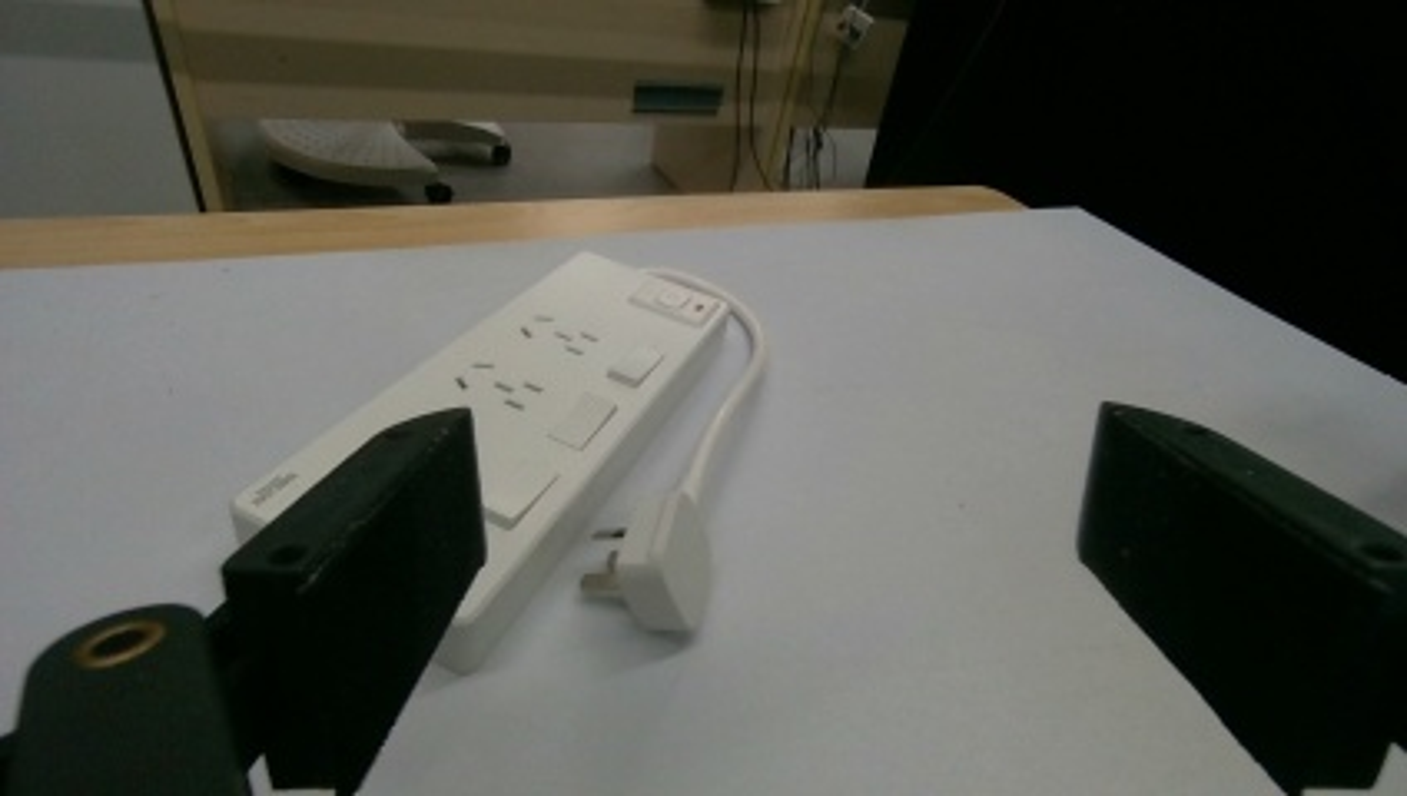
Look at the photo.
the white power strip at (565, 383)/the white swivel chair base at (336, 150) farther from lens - The white swivel chair base
